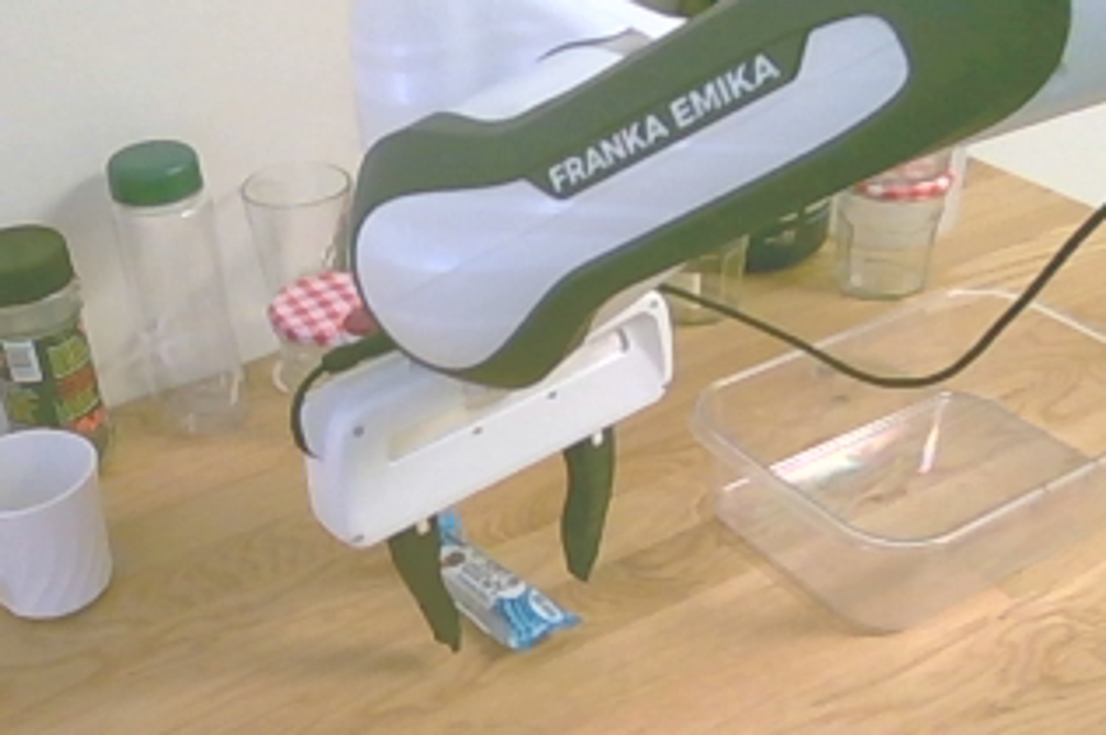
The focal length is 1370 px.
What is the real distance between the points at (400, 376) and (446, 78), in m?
0.137
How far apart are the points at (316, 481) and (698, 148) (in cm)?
29.2
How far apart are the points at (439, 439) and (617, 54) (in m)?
0.205
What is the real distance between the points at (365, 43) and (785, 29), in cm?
23.1
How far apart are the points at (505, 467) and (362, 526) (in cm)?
8.1
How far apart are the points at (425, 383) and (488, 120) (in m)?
0.185
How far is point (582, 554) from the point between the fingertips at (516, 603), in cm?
4.5
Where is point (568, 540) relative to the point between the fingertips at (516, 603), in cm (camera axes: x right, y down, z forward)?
2.9, -3.4, 0.6
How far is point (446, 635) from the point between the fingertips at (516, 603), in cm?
5.1
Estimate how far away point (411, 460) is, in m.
0.633
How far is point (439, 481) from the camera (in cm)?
64.8
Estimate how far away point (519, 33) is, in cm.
52.1
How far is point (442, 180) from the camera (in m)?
0.441
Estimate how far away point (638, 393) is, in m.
0.696
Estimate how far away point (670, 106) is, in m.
0.384
